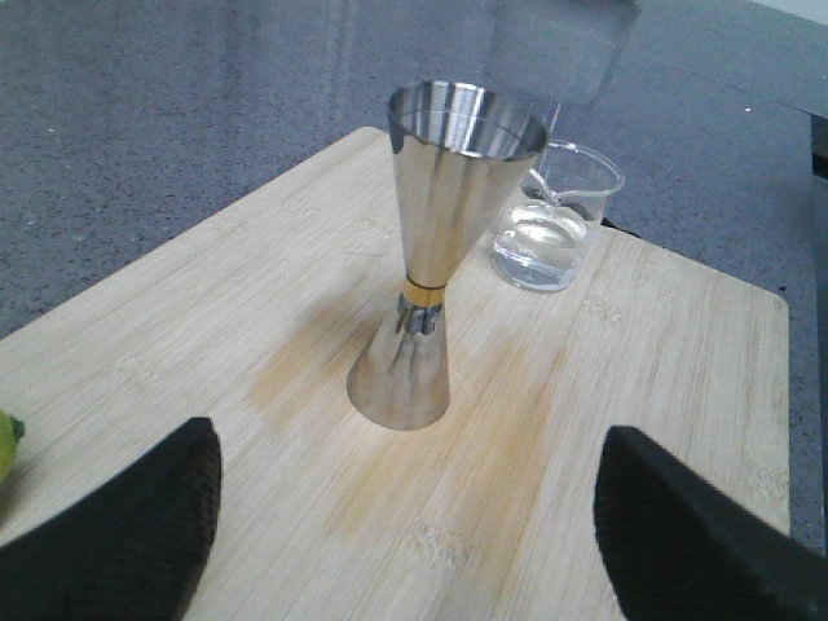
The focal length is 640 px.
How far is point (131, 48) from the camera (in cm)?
48.2
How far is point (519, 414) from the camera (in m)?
0.254
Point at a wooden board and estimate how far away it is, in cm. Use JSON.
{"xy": [239, 324], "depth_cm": 26.0}
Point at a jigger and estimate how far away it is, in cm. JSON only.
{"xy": [437, 168], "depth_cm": 16.7}
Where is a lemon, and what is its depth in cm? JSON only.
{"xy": [13, 427], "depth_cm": 17.7}
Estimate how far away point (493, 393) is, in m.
0.260
